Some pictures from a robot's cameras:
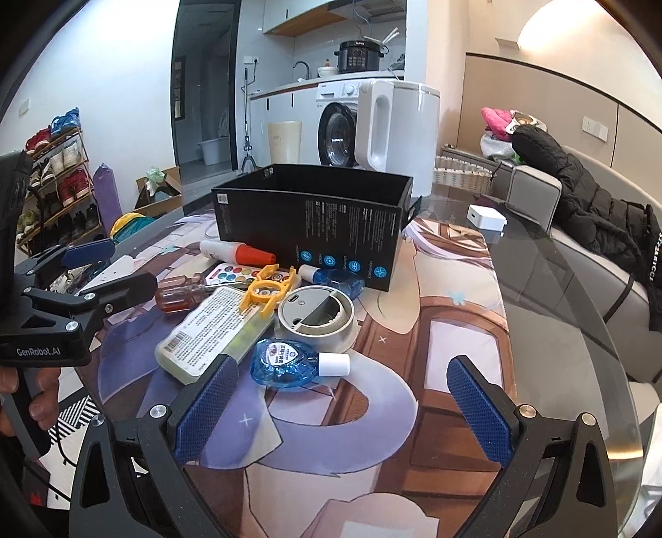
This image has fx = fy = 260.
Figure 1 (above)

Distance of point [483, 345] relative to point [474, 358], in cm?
1.7 centimetres
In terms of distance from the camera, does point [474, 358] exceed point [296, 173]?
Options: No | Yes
No
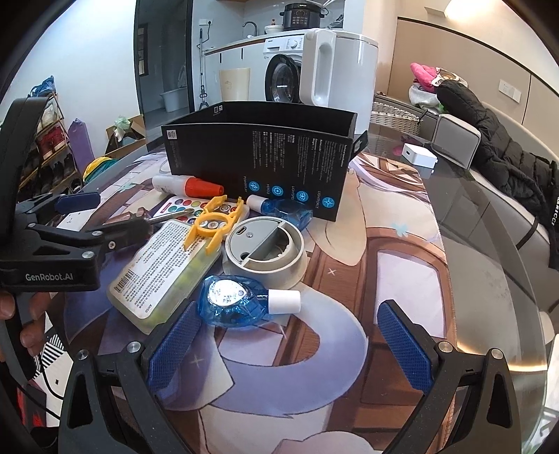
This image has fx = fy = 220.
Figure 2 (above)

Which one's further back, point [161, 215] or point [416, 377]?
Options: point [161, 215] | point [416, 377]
point [161, 215]
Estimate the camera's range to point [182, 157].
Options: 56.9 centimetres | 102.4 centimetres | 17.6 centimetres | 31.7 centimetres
17.6 centimetres
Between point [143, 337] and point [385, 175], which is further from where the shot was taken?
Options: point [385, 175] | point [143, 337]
point [385, 175]
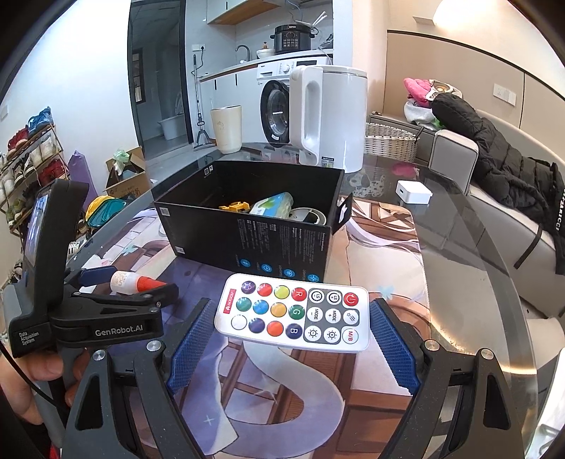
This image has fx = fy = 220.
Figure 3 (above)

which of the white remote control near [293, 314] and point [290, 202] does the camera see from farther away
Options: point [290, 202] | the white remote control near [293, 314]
point [290, 202]
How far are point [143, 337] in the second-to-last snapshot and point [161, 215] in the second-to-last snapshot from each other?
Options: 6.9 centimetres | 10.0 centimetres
10.0 centimetres
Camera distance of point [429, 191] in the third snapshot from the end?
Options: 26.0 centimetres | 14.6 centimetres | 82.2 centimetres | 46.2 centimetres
46.2 centimetres
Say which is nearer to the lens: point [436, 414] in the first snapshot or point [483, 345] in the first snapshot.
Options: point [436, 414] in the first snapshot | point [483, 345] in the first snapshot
point [436, 414] in the first snapshot
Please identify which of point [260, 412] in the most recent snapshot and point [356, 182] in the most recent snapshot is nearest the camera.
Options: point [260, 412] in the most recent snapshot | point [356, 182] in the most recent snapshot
point [260, 412] in the most recent snapshot
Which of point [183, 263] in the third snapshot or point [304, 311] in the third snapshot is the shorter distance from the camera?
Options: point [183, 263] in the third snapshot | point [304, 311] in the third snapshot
point [304, 311] in the third snapshot
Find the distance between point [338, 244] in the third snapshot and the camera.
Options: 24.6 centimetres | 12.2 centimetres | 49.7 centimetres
24.6 centimetres
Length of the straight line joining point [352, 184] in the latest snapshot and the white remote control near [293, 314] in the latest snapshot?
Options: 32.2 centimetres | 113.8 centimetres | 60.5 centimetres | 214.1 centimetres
32.2 centimetres
